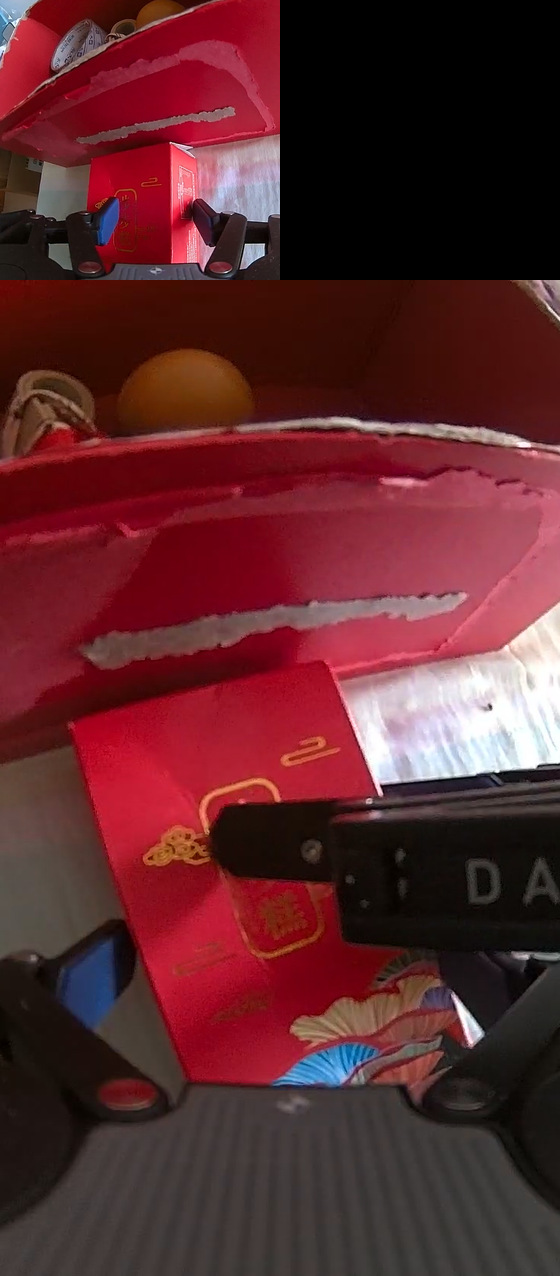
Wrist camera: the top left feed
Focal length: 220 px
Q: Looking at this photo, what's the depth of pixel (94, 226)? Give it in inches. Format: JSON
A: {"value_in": 3.8}
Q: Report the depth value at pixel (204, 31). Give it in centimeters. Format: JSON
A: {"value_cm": 6.7}
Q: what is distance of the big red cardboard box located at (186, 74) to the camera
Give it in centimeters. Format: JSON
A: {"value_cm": 9.1}
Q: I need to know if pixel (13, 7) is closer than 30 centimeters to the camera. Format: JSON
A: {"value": false}
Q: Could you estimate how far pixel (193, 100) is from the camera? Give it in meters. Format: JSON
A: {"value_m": 0.111}
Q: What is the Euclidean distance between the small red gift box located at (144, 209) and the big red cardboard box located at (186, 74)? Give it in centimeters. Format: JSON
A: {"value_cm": 8.3}
